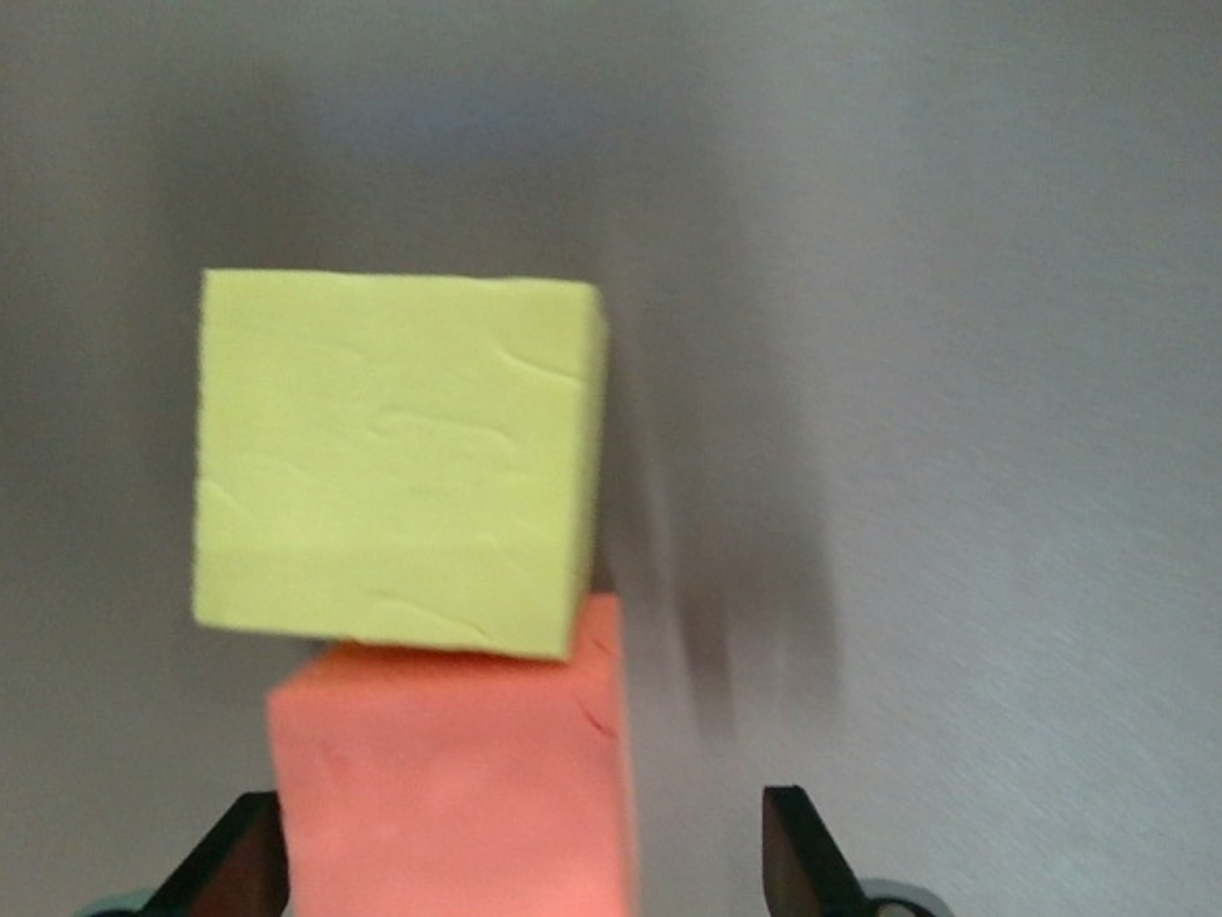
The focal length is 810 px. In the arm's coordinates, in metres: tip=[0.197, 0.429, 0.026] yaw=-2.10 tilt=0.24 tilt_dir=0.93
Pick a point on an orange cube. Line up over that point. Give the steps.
Orange cube: pixel (460, 828)
Where the gripper would land: (525, 798)
Offset right in the image ≈ -0.001 m
Offset up in the image ≈ 0.010 m, after correcting for the viewing angle (in raw pixels, the point is below the landing spot)
Image right, in the arm's axes = (cos(yaw), sin(yaw)) = (cos(-2.10), sin(-2.10)) = (-0.505, -0.863)
Image up, in the arm's axes = (-sin(yaw), cos(yaw)) = (0.863, -0.505)
Move = offset right × image right + offset up × image up = -0.001 × (-0.505, -0.863) + 0.010 × (0.863, -0.505) = (0.009, -0.004) m
Target = tip + move = (0.197, 0.429) + (0.009, -0.004) = (0.206, 0.425) m
Length of the move = √(0.009² + (-0.004)²) = 0.010 m
Lined up to begin with (within 0.02 m)? 0.010 < 0.02, so yes
